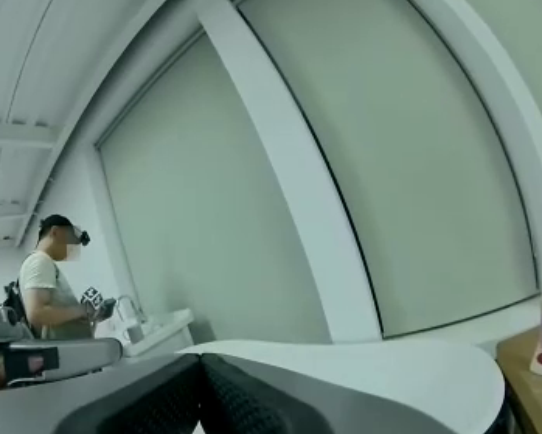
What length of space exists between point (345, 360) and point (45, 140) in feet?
9.392

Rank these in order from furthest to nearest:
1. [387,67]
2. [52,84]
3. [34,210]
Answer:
[34,210] → [52,84] → [387,67]

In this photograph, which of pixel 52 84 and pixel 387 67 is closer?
pixel 387 67

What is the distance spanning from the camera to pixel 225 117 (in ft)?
4.308

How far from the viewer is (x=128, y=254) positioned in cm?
174.4

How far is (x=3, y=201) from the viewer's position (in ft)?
6.496

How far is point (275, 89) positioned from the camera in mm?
1056

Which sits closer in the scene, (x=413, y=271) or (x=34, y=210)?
(x=413, y=271)

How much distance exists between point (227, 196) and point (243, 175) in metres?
0.157

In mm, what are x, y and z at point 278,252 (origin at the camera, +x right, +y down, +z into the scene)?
(44, 186, 1244)

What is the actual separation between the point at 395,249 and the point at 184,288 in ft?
4.267

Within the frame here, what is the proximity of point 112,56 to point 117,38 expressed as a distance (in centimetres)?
14.8

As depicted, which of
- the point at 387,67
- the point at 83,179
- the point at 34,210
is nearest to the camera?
the point at 387,67

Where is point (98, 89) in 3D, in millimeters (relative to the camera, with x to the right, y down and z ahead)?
(-1393, -1165, 1546)

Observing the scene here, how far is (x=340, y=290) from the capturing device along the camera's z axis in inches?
39.24

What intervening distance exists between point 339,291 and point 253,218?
0.573 meters

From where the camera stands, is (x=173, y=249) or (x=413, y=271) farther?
(x=173, y=249)

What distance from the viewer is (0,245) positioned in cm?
272.4

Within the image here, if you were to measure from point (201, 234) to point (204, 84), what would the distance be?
953 mm

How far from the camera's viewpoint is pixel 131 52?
136.2 cm

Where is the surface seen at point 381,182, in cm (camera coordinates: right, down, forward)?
(49.7, -15.5, 106.9)

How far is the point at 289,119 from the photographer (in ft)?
3.420

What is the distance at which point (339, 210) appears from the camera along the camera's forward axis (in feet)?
3.258
